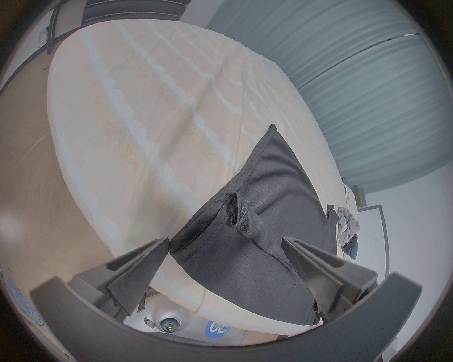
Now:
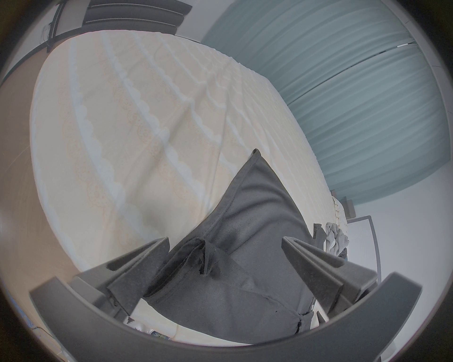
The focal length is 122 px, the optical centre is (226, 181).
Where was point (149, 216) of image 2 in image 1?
[181, 173]
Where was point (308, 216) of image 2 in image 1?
[321, 196]
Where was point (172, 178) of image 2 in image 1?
[201, 141]
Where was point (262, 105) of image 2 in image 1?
[274, 87]
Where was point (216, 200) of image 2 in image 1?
[241, 164]
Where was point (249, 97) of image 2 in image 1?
[261, 79]
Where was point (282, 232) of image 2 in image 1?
[299, 205]
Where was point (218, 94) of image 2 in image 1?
[233, 74]
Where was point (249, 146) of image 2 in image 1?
[265, 122]
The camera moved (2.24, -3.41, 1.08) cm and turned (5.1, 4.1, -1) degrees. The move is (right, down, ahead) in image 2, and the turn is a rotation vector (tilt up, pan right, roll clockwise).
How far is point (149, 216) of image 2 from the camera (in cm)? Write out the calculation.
Match in image 1: (181, 173)
Lens distortion: too large to triangulate
Depth by eye ≈ 10.8 cm
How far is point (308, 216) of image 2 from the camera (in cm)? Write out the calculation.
Match in image 1: (321, 196)
Lens distortion: too large to triangulate
Depth by eye ≈ 38.9 cm
